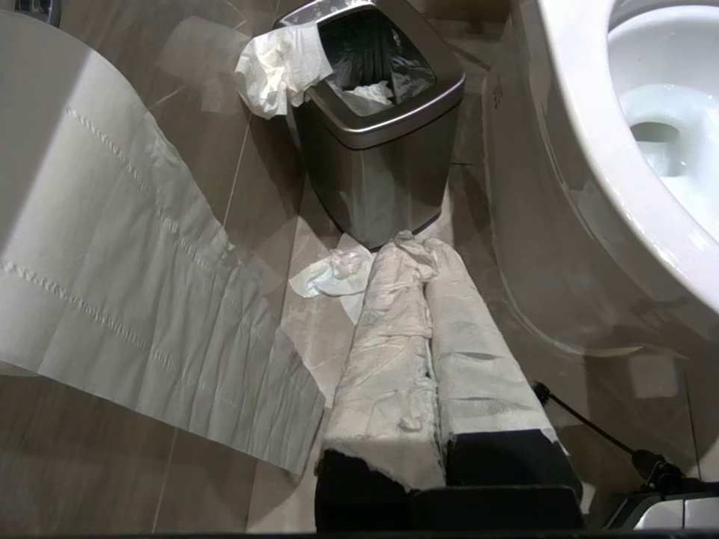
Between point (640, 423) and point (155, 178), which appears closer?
point (155, 178)

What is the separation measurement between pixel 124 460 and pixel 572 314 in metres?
0.56

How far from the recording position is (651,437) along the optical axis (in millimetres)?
682

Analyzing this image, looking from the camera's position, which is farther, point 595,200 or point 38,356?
point 595,200

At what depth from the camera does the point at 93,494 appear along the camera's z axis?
0.32 m

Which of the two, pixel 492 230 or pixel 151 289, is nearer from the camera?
pixel 151 289

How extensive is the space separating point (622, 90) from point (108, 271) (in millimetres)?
622

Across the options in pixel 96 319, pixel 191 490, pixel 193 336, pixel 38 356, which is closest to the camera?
pixel 38 356

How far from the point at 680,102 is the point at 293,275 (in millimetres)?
590

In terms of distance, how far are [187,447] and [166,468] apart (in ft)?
0.12

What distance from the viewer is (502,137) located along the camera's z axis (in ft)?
2.45

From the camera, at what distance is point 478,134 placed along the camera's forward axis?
0.91 meters

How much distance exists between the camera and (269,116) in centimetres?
60.3

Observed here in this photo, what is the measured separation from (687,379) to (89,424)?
2.570 feet

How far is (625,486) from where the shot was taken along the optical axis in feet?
2.15

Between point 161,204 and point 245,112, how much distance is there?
17.06 inches

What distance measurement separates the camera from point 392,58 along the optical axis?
0.66m

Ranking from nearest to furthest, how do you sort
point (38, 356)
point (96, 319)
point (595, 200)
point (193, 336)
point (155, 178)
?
1. point (38, 356)
2. point (96, 319)
3. point (155, 178)
4. point (193, 336)
5. point (595, 200)

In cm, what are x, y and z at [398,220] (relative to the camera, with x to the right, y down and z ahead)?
(6.1, -7.6, 75.9)

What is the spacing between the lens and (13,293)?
0.13 meters

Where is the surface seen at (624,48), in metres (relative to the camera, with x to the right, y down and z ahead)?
(0.303, -0.253, 0.545)

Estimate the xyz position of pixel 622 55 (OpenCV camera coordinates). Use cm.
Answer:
(30.4, -24.7, 55.1)

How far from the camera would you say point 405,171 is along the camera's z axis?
654 millimetres
